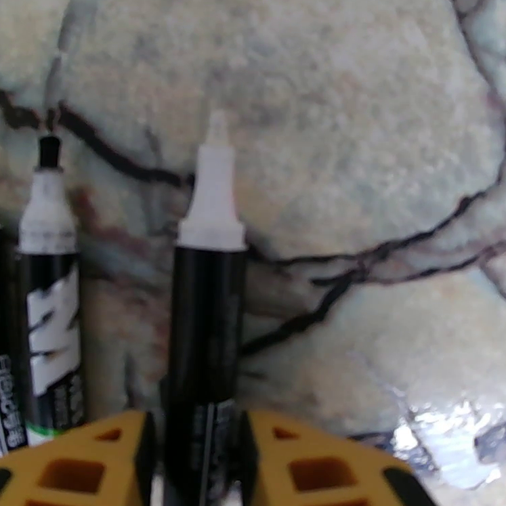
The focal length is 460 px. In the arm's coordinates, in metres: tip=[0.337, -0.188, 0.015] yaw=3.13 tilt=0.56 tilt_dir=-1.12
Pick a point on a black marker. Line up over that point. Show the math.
Black marker: pixel (211, 240)
Where the gripper would land: (174, 412)
Gap right in the image ≈ 0.010 m
Gap up in the image ≈ 0.038 m
Image right, in the arm's axes = (cos(yaw), sin(yaw)) = (cos(3.13), sin(3.13)) = (-1.000, 0.012)
Image up, in the arm's axes = (-sin(yaw), cos(yaw)) = (-0.012, -1.000)
Move = gap right × image right + gap up × image up = 0.010 × (-1.000, 0.012) + 0.038 × (-0.012, -1.000) = (-0.010, -0.038) m
Target = tip + move = (0.337, -0.188) + (-0.010, -0.038) = (0.327, -0.226) m
Length of the move = √((-0.010)² + (-0.038)²) = 0.039 m
Lined up to begin with (within 0.02 m)? 0.039 ≥ 0.02, so no
